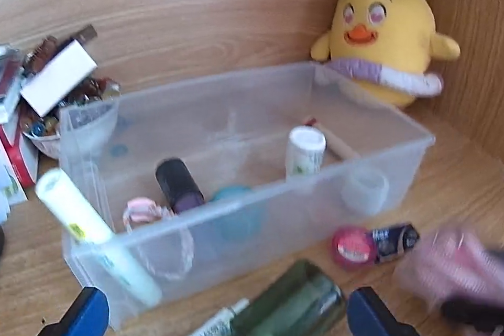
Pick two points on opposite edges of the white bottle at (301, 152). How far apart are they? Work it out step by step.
True size: about 3.0 cm
Opposite edges: (286, 152), (324, 152)
Size in the image = 324 - 286 = 38 px
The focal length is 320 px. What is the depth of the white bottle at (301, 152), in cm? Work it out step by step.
Distance from the camera = focal length * true size / size in the image = 320 * 3.0 / 38 = 25.3 cm
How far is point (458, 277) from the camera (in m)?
0.142
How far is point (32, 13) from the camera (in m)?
0.251
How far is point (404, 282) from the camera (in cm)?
16.7
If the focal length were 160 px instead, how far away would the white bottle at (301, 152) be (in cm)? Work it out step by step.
Distance from the camera = focal length * true size / size in the image = 160 * 3.0 / 38 = 12.6 cm
